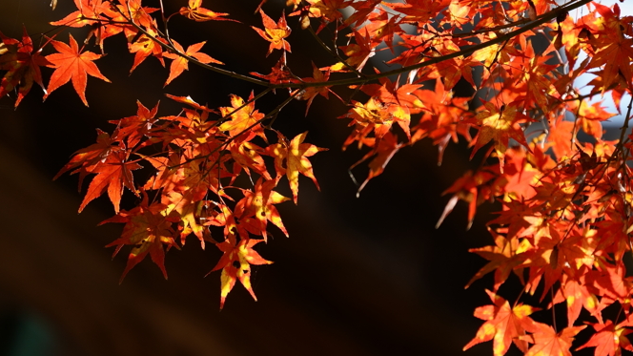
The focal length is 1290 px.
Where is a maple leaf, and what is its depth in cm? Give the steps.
Pixel: (104, 170)
Edge pixels: (86, 147), (120, 209)
Span in pixels = √((120 - 86)² + (209 - 147)²) = 71 px
True span ≈ 4.8 cm
Depth = focal length · true span / span in pixels = 1290 · 4.8 / 71 = 87.2 cm
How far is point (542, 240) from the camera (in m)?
0.89
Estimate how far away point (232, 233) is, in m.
0.89
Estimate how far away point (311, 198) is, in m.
1.41
